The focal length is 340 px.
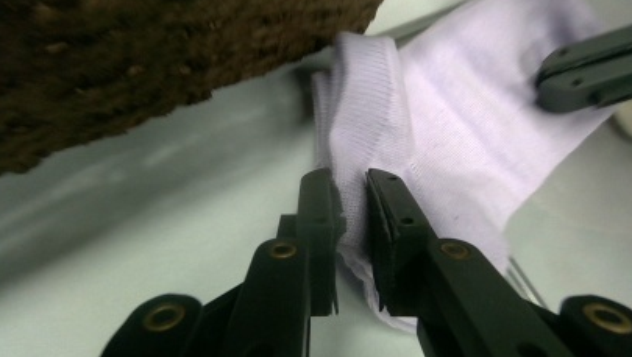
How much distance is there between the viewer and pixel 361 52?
10.1 cm

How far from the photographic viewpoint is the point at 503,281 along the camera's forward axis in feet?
0.20

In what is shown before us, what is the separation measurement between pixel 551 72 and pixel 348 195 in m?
0.11

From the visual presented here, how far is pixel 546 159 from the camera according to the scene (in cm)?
14.6

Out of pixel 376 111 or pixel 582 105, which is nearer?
pixel 376 111

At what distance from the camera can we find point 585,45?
0.13m

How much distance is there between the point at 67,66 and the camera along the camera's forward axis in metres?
0.08

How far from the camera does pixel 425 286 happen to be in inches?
2.75

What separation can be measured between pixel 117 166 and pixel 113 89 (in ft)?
0.09

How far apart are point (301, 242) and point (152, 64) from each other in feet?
0.21

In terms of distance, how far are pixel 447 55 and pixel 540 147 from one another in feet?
0.19

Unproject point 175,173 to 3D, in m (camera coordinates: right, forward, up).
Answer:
(-0.046, 0.110, 0.002)

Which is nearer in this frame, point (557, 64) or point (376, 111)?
point (376, 111)

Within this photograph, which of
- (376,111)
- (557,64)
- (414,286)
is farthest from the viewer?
(557,64)

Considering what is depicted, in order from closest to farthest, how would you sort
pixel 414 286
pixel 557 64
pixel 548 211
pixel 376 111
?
pixel 414 286 < pixel 376 111 < pixel 557 64 < pixel 548 211

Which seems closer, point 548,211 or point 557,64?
point 557,64

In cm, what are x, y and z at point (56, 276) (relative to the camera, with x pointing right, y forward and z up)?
(-7.0, 9.2, -2.7)

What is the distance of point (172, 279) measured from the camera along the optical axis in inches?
3.92

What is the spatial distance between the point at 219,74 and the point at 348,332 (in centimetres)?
9.4

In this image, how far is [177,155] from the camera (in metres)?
0.11

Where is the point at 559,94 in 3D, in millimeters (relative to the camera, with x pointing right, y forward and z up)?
(96, 132, 33)

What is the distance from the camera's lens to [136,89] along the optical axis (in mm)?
93

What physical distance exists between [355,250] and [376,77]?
0.05 metres
